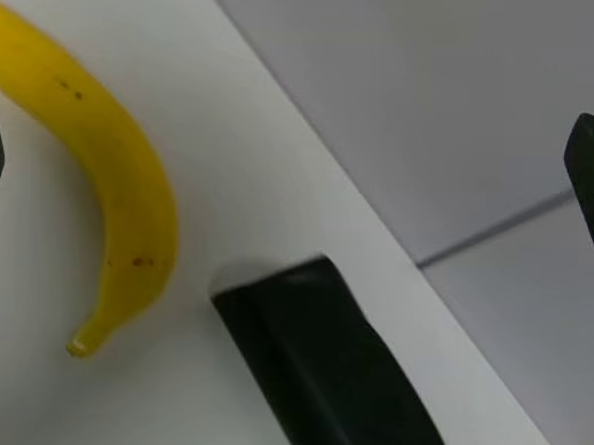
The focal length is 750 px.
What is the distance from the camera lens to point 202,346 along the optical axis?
38.6cm

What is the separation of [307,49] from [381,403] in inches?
7.91

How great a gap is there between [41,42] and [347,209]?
0.663 ft

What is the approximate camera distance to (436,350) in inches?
17.70

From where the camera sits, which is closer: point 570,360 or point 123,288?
point 123,288

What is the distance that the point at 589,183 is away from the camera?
0.128m

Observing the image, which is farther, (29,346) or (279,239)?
(279,239)

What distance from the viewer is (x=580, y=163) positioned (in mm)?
130

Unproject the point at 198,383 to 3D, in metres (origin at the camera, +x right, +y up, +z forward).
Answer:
(-0.051, -0.081, 0.378)

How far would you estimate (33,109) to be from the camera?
0.366 m

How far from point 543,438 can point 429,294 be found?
0.105 metres

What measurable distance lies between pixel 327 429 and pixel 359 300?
3.50 inches

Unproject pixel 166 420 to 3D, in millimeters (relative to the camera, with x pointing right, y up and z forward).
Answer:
(-65, -96, 365)

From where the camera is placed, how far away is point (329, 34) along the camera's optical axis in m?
0.416

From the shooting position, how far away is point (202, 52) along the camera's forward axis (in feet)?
1.477

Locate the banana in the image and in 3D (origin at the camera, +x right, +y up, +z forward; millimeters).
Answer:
(85,143), at (-106, 39, 363)

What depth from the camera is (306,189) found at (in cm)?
44.8

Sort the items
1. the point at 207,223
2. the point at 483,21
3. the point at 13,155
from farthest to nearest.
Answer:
1. the point at 207,223
2. the point at 13,155
3. the point at 483,21
